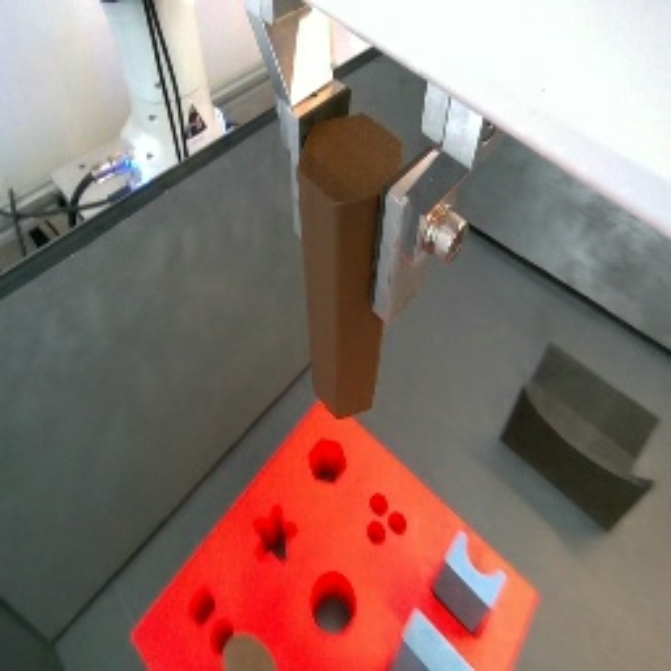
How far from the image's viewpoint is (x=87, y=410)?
375 millimetres

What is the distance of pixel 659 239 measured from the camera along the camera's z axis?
1.696 ft

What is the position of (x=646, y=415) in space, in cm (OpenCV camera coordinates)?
(33.7, 6.1, 42.9)

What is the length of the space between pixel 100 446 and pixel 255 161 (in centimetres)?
27.8

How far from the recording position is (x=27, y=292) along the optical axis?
35.3 cm

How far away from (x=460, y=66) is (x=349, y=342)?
9.2cm

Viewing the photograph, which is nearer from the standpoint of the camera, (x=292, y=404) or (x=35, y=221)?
(x=292, y=404)

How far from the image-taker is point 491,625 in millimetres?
317

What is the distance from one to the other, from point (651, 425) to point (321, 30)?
0.48 m

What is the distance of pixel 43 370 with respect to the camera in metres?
0.36

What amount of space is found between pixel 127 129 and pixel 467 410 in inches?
22.92

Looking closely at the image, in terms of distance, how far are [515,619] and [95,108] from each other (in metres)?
0.86

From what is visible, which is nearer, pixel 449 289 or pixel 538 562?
pixel 538 562

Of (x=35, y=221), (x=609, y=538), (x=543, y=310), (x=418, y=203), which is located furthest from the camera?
(x=35, y=221)

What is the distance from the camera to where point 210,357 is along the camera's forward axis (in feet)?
1.44

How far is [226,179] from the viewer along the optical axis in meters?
0.45

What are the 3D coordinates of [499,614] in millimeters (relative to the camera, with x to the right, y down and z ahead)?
(136, 164, 321)

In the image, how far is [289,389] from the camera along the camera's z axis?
19.38 inches

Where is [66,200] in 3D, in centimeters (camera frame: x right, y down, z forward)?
(-43.4, -17.2, 67.7)

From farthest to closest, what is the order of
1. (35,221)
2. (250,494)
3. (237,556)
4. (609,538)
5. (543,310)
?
1. (35,221)
2. (543,310)
3. (609,538)
4. (250,494)
5. (237,556)

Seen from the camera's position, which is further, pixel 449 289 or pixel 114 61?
pixel 114 61

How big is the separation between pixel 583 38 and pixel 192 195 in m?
0.42

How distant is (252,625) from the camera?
31.9cm
